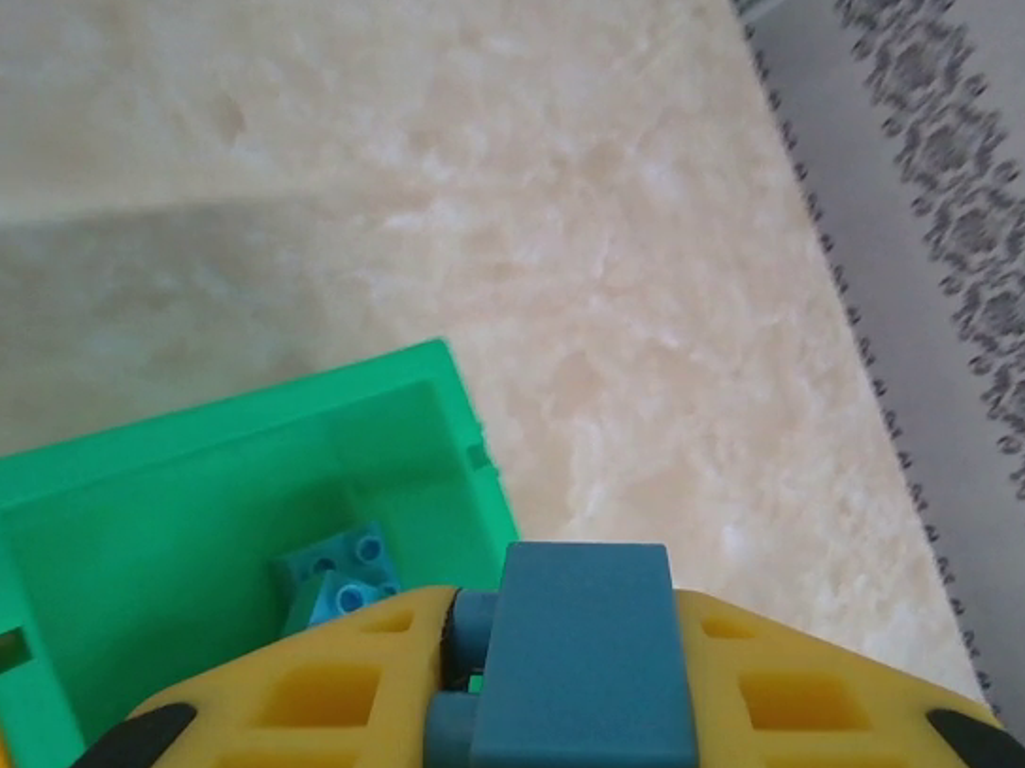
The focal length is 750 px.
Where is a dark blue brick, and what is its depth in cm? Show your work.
Pixel: (576, 672)
Edge pixels: (484, 672), (686, 672)
Size in pixels = 686 - 484 = 202 px
Actual size ≈ 1.9 cm
Depth = focal length * actual size / size in pixels = 750 * 1.9 / 202 = 7.1 cm
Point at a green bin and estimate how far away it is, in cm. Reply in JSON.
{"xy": [191, 523], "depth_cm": 22.9}
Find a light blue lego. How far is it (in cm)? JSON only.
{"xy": [338, 578], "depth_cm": 21.9}
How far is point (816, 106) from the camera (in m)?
0.56
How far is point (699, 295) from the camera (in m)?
0.41
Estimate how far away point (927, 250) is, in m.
0.52
